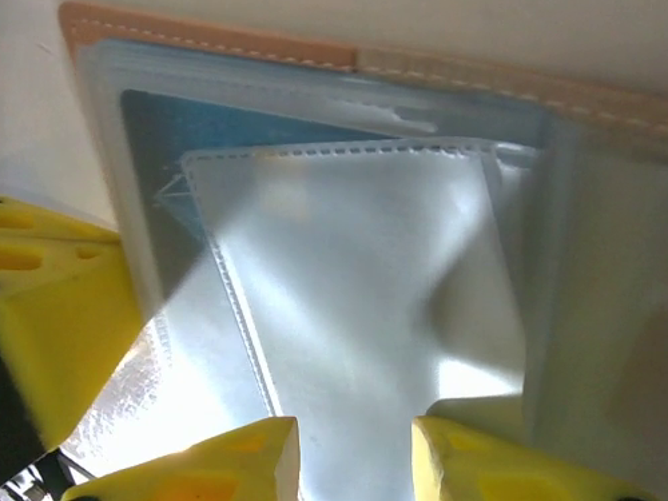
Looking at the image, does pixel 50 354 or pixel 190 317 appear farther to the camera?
pixel 190 317

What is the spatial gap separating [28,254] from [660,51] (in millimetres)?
109

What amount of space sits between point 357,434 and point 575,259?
0.060 meters

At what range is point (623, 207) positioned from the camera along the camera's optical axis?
0.062 metres

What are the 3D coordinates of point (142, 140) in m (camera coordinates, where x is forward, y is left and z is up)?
(0.100, 0.036, 0.021)

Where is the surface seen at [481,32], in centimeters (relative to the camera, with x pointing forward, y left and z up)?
(6.3, -1.8, 2.6)

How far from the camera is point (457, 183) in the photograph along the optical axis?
0.227ft

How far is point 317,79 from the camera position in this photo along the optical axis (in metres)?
0.075

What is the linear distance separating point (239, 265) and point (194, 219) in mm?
12

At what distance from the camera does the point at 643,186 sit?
2.37 inches

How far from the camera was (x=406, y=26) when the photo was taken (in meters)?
0.067

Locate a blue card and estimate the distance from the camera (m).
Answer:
(214, 128), 0.088 m

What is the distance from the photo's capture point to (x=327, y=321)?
0.094 metres

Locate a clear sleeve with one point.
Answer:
[354, 297]

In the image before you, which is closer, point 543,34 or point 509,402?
point 543,34

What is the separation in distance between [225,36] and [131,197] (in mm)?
43

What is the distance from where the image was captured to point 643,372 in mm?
70

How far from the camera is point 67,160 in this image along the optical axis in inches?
4.95

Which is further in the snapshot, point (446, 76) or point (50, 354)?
point (50, 354)
